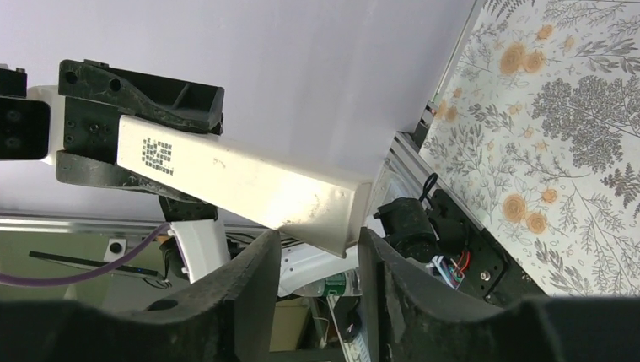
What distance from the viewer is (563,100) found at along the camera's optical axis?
454 millimetres

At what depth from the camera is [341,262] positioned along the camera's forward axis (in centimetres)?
56.3

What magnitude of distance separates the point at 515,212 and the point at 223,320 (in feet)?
1.730

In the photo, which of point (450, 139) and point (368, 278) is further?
point (450, 139)

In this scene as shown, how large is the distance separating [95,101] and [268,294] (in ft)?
0.626

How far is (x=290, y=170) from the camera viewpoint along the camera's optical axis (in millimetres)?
144

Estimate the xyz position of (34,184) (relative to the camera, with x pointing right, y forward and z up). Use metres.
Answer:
(-0.549, 0.694, -0.007)

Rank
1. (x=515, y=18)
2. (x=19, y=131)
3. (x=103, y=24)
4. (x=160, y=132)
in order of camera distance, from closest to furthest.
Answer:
(x=160, y=132) → (x=19, y=131) → (x=515, y=18) → (x=103, y=24)

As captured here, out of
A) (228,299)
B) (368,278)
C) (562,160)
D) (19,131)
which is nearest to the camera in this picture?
(228,299)

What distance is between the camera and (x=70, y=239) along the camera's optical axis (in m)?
0.768

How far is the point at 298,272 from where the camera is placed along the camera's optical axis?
550mm

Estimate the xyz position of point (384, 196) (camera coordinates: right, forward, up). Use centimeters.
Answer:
(15.2, 85.7, -3.6)

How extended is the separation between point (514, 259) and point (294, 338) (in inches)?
124.51

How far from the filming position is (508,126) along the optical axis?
0.534m

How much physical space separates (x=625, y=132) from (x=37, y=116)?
0.537 m

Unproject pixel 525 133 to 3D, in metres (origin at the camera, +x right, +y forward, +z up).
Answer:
(0.285, 0.503, 0.065)

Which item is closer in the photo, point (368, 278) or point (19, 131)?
point (368, 278)

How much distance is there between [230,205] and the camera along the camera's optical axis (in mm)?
162

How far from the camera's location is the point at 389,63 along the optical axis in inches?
29.06

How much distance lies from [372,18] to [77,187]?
2.166 ft

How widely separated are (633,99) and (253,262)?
460 mm

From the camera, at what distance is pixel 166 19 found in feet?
1.980

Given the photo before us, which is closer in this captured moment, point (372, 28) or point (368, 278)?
point (368, 278)
